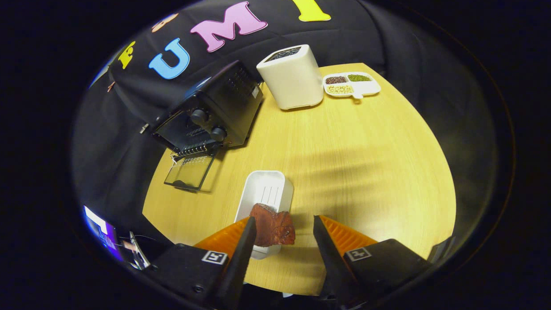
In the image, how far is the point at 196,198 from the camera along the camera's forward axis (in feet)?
1.095

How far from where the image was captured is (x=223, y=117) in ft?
0.941

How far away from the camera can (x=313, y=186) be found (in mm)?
228

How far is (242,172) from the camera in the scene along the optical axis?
1.031 feet

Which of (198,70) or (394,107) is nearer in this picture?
(394,107)

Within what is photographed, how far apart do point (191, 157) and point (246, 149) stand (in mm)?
226

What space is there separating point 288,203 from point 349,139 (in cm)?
17.3

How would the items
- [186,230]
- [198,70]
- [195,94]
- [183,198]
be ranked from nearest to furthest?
[195,94] → [186,230] → [183,198] → [198,70]

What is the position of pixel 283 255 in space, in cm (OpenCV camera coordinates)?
(1.1, 17.9, 17.5)

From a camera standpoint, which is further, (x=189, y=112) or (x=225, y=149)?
(x=225, y=149)

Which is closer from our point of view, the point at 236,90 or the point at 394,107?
the point at 394,107

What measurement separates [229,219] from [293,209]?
13.6cm

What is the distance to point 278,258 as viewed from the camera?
0.574 ft

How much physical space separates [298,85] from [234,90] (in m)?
0.156

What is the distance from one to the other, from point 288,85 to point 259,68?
8.1 centimetres

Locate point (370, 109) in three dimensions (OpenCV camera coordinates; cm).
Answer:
(21.3, -12.0, 26.4)

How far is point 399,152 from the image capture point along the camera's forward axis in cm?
18.5

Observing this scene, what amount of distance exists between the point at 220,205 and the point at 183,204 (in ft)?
0.555

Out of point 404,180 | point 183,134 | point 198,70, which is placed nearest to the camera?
point 404,180

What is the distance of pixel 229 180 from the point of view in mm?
317

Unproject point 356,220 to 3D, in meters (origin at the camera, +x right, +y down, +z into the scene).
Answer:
(0.115, 0.107, 0.164)

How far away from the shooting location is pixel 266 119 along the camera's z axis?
0.394m

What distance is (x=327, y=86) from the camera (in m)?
0.347
